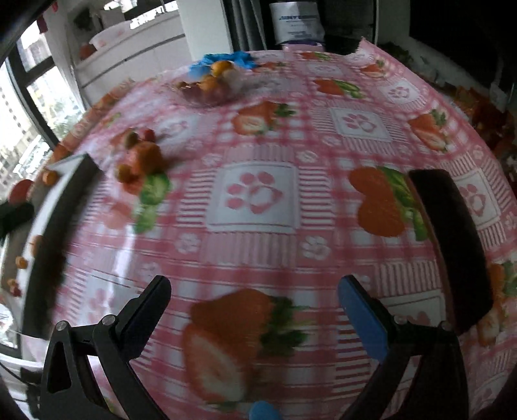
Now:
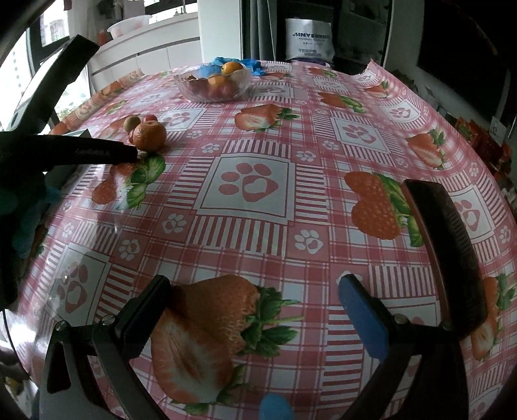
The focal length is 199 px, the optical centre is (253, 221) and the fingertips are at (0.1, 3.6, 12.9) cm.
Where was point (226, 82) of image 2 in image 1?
[218, 85]
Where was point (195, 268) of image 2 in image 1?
[212, 285]
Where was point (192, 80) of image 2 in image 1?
[183, 88]
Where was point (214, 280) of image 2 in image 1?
[231, 295]
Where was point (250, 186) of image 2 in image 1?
[255, 197]
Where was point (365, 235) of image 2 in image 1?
[370, 234]
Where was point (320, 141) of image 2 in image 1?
[320, 137]
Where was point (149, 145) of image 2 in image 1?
[147, 168]
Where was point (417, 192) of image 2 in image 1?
[421, 182]
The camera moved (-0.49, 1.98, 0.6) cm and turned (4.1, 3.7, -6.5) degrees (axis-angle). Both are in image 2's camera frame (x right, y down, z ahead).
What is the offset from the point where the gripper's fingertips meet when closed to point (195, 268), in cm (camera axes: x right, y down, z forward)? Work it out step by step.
Same point in image 1: (212, 285)
Lens distortion: small
Without the rotation = (212, 285) rotated by (-4.1, -3.7, 6.5) degrees = (189, 296)
Disparity in y = 296 - 268 = 28 px
Pixels from centre = 296 - 221 = 75 px
Depth = (focal length × move down - pixels from centre × move ahead) / disparity = (199 × 1.98 - 75 × 0.6) / 28 = (394.02 - 45) / 28 = 349.02 / 28 = 12.5 cm
Right of the camera ≈ -3.9 cm
Down from the camera ≈ 3.1 cm
From the fingertips = (right, down, depth) - fingertips = (-3.9, 3.1, 12.5) - (0.1, 3.6, 12.9) = (-4.0, -0.5, -0.4) cm
Between the fingers? maybe
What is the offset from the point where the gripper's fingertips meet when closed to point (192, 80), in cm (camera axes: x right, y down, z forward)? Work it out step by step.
Same point in image 1: (183, 88)
Lens distortion: too large to triangulate
Depth by eye ≈ 22.0 cm
Right of the camera ≈ -8.6 cm
Down from the camera ≈ -19.9 cm
From the fingertips = (right, down, depth) - fingertips = (-8.6, -19.9, 22.0) - (0.1, 3.6, 12.9) = (-8.7, -23.5, 9.1) cm
Between the fingers? no
